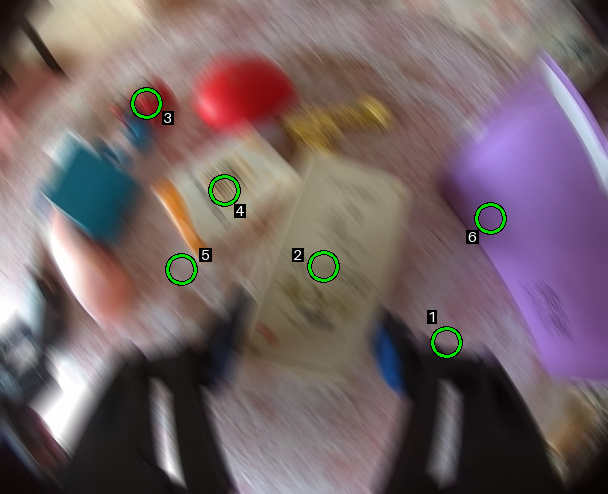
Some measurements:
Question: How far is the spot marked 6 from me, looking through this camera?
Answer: Depth: 13.6 centimeters.

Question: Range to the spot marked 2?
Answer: I'd estimate 9.4 centimeters.

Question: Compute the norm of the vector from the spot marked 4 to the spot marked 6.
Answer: approx 18.7 centimeters

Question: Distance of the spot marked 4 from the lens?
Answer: 13.0 centimeters or so.

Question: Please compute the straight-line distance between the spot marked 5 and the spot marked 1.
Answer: That's roughly 20.8 centimeters.

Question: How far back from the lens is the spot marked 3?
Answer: Close to 14.4 centimeters.

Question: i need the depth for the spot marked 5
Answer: Looks like 14.9 centimeters.

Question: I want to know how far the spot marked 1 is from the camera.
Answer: Somewhere near 14.7 centimeters.

